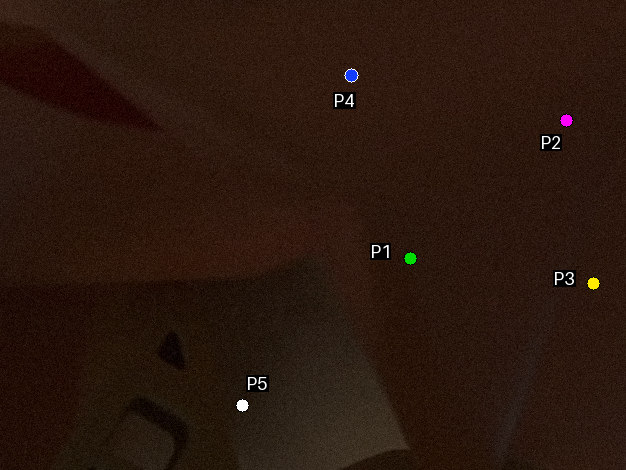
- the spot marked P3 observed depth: 11.0 centimeters
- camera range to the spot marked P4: 7.5 centimeters
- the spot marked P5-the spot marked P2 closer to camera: the spot marked P2
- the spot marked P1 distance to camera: 7.4 centimeters
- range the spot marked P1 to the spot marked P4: 1.6 centimeters
